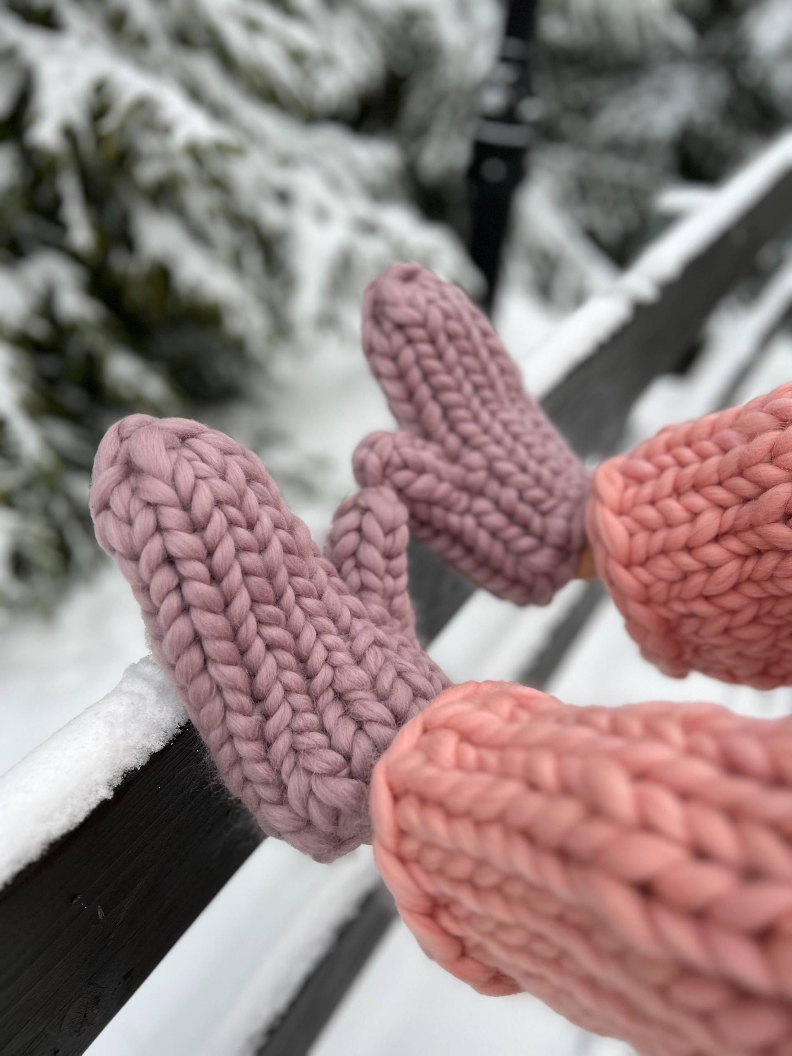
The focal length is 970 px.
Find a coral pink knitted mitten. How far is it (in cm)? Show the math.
Location: (268, 621)
Endpoints: (145, 415), (366, 836)
Span in the image = √((366 − 145)² + (836 − 415)²) = 475 px
Real span ≈ 23.0 cm
Depth = focal length × real span / span in the image = 970 × 23.0 / 475 = 47.0 cm
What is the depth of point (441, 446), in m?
0.640
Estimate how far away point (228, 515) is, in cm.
45.5
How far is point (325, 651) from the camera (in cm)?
48.6
